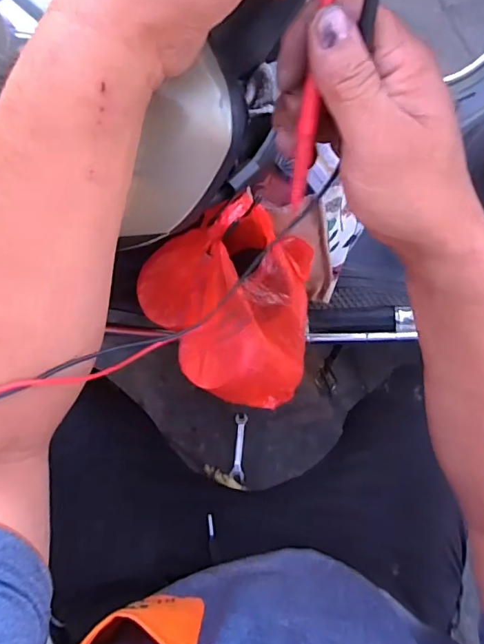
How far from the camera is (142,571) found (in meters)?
0.63

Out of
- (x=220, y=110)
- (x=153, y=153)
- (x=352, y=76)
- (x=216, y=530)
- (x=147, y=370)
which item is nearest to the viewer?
(x=352, y=76)

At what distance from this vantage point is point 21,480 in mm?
291

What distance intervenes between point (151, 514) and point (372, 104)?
1.908 feet

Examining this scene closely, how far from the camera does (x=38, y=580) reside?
27.2cm

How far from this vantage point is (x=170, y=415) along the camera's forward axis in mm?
1053

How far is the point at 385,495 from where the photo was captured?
2.074 ft

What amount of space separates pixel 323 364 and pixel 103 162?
85.4 centimetres

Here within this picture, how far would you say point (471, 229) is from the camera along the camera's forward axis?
25.6 cm

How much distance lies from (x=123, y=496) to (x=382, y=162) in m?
0.55

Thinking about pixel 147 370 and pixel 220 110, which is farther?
pixel 147 370

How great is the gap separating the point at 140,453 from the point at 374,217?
1.732ft

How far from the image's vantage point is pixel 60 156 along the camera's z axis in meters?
0.21

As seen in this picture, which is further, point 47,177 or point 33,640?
point 33,640

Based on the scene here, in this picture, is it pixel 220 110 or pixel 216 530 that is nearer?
pixel 220 110

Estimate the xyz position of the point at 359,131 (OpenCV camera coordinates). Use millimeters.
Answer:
(54, -88, 222)

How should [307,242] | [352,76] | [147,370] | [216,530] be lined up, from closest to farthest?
[352,76], [307,242], [216,530], [147,370]

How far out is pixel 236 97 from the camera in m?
0.26

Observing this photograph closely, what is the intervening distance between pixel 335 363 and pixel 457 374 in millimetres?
729

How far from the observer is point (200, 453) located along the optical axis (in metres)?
1.01

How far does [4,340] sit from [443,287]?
0.777ft

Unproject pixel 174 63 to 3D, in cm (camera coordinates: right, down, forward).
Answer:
(-3.1, -12.0, 22.4)

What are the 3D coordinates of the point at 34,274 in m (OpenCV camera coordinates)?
(-0.100, -0.023, 0.237)
